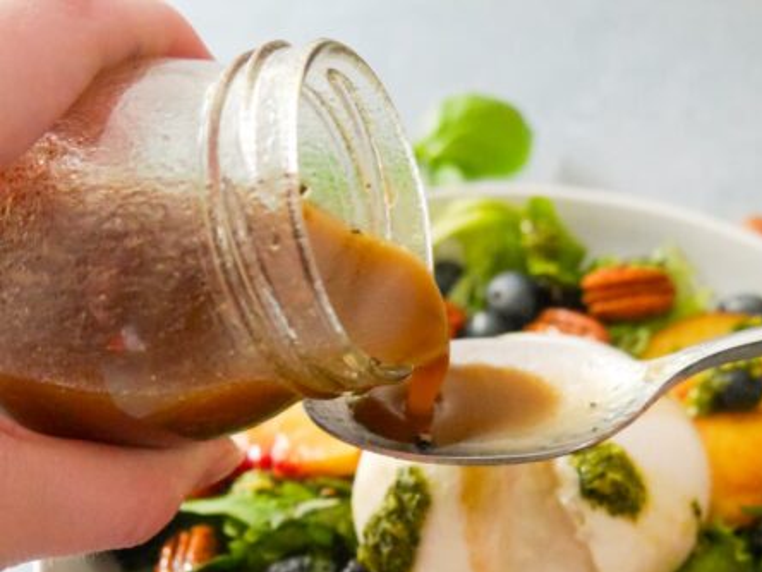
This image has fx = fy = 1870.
Q1. Can you tell how far the salad greens near x=474, y=139 is from the camera?
A1. That's 511 millimeters.

Q2. How far back from the lens is the white cheese ball near x=551, y=528?
A2. I'd estimate 377 millimeters.

Q3. Length of the straight line joining the salad greens near x=474, y=139 and the white cheese ball near x=551, y=528?
A3. Estimated: 167 millimeters.

